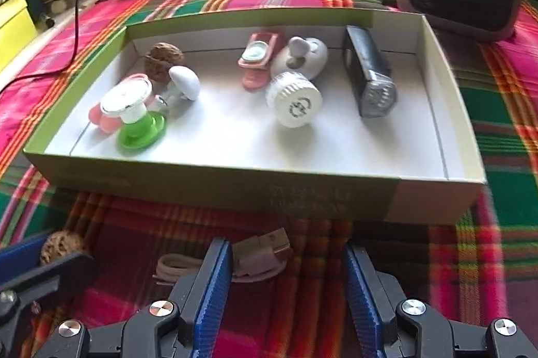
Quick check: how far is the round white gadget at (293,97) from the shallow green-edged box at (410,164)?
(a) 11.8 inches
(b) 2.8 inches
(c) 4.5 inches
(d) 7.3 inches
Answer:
(b)
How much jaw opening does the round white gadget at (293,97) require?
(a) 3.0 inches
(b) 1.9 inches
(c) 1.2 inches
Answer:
(c)
